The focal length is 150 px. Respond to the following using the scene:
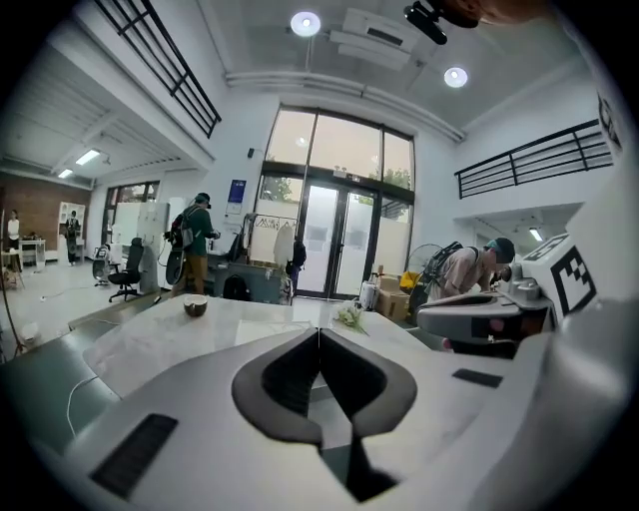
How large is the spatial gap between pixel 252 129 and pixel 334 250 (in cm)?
315.3

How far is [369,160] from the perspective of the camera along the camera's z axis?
3.095 m

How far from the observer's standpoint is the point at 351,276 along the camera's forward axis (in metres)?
3.218

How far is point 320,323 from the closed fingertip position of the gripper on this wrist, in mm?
624

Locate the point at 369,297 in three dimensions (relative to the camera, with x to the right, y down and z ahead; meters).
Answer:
(0.937, 0.777, 2.641)

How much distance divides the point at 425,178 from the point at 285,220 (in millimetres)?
3438

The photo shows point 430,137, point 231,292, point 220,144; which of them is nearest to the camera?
point 231,292

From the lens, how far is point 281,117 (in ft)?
9.193

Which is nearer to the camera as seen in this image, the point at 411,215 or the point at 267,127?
the point at 267,127

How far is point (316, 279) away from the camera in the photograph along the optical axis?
124.17 inches

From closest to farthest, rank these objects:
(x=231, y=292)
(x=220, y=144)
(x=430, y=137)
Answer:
1. (x=231, y=292)
2. (x=220, y=144)
3. (x=430, y=137)

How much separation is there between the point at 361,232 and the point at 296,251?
58.93 inches

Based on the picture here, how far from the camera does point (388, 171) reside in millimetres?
3158

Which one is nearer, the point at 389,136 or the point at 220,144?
the point at 220,144

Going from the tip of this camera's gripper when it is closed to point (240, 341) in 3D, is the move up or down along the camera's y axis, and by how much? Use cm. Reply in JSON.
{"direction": "down", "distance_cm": 16.8}

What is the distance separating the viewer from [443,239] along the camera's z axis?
3127mm

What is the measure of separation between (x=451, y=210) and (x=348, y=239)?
2959 millimetres

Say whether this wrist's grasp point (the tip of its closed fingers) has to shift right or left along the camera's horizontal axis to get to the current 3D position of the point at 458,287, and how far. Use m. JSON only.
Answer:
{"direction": "right", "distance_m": 0.963}

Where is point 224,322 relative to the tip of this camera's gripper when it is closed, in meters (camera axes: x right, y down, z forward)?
(-0.385, 0.215, 0.406)

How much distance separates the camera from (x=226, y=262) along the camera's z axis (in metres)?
2.201

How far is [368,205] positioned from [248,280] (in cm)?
284.2

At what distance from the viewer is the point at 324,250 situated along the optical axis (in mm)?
3134

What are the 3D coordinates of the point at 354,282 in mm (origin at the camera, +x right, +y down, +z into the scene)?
(791, 599, 3233)

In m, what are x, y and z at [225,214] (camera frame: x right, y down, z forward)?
(-1.756, -0.784, 2.518)

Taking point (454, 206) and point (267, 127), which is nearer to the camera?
point (267, 127)

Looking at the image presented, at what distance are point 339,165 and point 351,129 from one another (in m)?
1.162

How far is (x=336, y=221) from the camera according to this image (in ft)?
10.191
